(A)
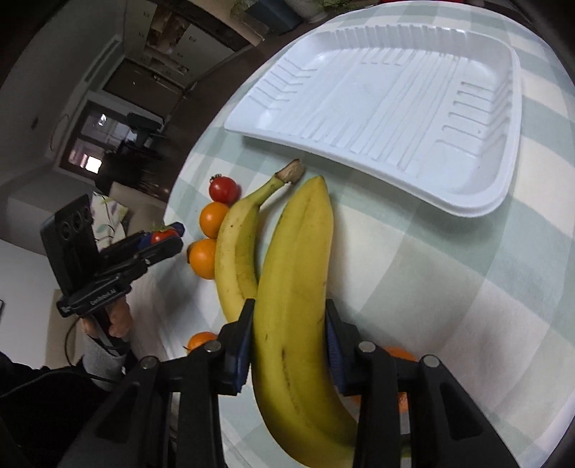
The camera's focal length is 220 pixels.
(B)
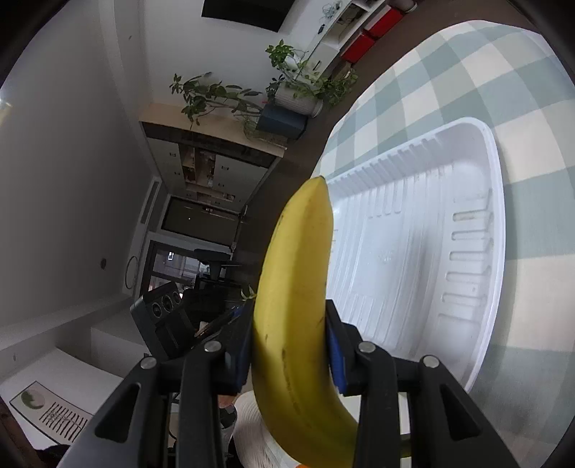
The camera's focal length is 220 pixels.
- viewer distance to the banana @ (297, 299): 3.8 inches
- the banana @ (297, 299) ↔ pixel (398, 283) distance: 5.3 inches
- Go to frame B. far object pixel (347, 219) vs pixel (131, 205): pixel (131, 205)
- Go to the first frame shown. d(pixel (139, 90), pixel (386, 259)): 214.4 inches
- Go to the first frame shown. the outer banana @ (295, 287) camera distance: 3.9 inches
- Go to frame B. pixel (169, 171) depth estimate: 150.6 inches
